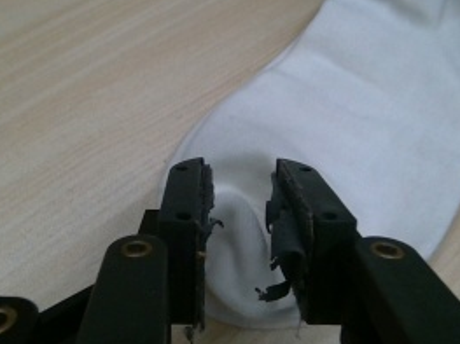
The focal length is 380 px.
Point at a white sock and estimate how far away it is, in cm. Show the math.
Position in the image: (378, 103)
Edges: (272, 62), (445, 232)
Size in pixels = √((445 - 272)² + (232 - 62)²) = 243 px
Physical size ≈ 9.1 cm
Distance = focal length × physical size / size in pixels = 380 × 9.1 / 243 = 14.2 cm
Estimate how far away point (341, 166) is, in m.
0.127
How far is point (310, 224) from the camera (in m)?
0.075
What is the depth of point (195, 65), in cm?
15.6
